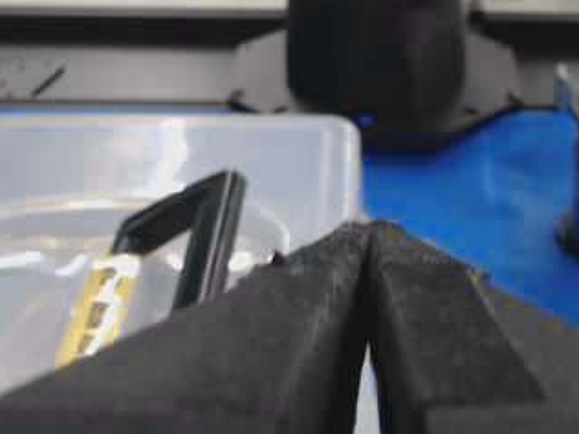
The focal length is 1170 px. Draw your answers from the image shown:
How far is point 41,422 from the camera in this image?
67mm

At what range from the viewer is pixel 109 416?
0.219 ft

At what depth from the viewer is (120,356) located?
0.080 meters

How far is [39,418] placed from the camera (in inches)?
2.64

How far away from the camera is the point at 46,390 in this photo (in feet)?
0.233
